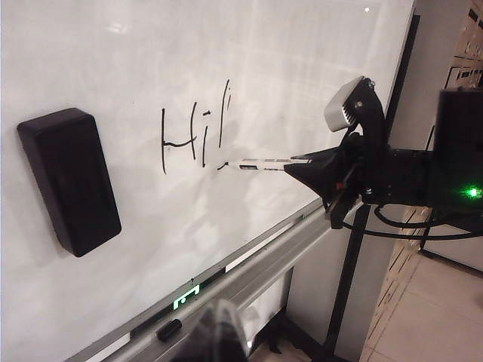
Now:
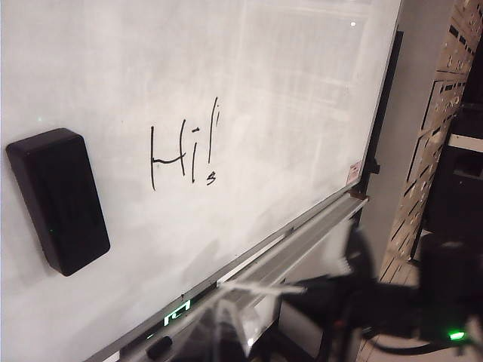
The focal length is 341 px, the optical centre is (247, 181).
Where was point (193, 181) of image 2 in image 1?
[204, 165]
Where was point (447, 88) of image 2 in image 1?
[463, 75]
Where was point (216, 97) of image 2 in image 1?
[228, 80]
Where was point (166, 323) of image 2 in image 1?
[175, 307]
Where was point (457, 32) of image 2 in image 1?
[477, 16]
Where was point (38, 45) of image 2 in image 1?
[48, 22]
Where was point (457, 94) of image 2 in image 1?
[474, 82]
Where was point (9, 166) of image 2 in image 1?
[21, 145]
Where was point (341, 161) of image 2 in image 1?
hidden
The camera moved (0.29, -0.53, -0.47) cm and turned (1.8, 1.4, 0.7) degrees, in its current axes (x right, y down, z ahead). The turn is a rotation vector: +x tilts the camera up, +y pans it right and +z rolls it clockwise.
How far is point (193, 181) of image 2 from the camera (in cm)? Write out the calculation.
In image 1: (204, 165)
Lens distortion: small
With the camera's turn undone = (204, 165) rotated by (-1.8, -1.4, -0.7) degrees = (195, 176)
Parallax in y = 176 - 181 = -5 px, too small to triangulate
Estimated depth: about 45.2 cm
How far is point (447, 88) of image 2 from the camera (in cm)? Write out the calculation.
In image 1: (463, 75)
Lens distortion: small
With the camera's turn undone = (463, 75) rotated by (-1.8, -1.4, -0.7) degrees = (448, 86)
Parallax in y = 86 - 88 = -2 px, too small to triangulate
Estimated depth: about 114.7 cm
